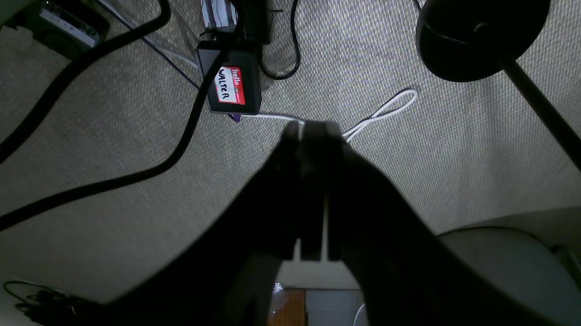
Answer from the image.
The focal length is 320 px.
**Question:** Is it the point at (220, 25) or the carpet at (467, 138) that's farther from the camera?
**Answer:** The carpet at (467, 138)

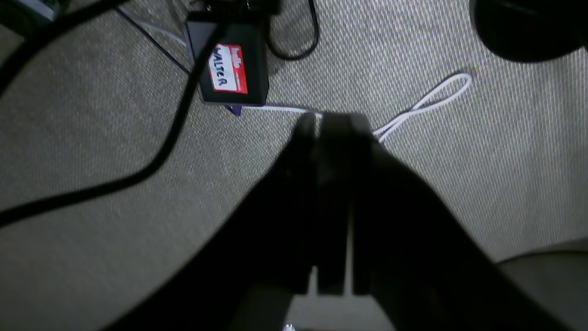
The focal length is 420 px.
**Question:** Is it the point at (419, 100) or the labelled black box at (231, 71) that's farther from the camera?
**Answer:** The point at (419, 100)

